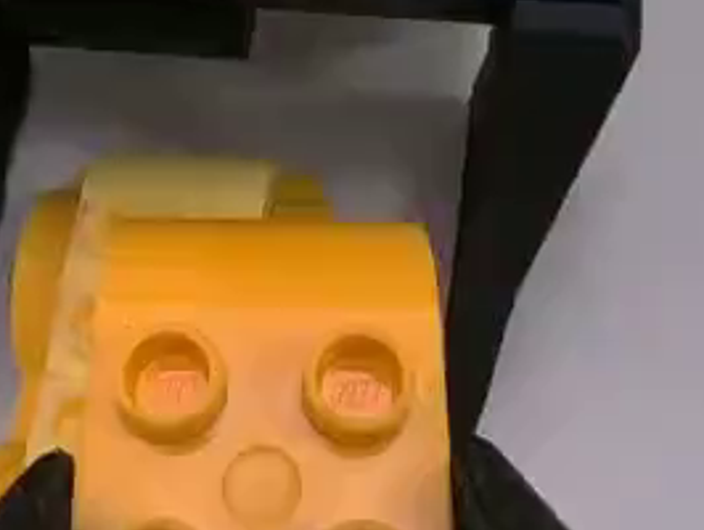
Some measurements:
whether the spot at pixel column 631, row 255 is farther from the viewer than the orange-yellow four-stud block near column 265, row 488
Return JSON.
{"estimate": true}
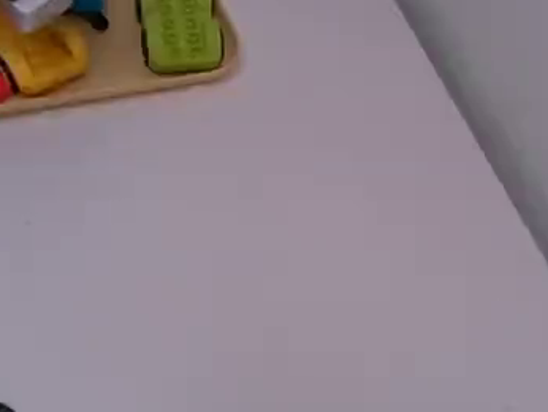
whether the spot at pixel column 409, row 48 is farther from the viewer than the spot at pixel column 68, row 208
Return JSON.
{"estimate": true}
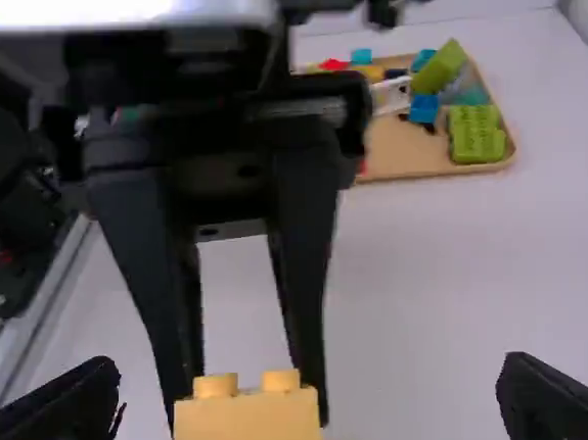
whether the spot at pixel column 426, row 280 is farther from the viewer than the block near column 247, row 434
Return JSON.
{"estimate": true}
